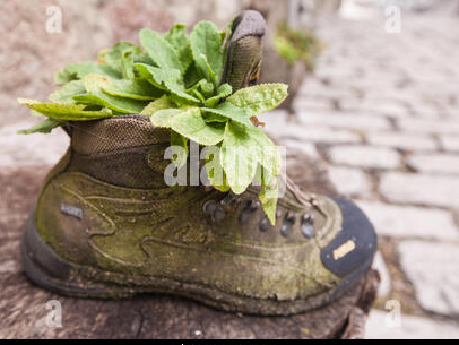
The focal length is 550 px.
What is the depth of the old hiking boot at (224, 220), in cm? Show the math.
Edges: (21, 243), (378, 243)
Actual size ≈ 28.3 cm
Apparent size = 378 - 21 = 357 px
Depth = focal length · actual size / apparent size = 550 · 28.3 / 357 = 43.6 cm
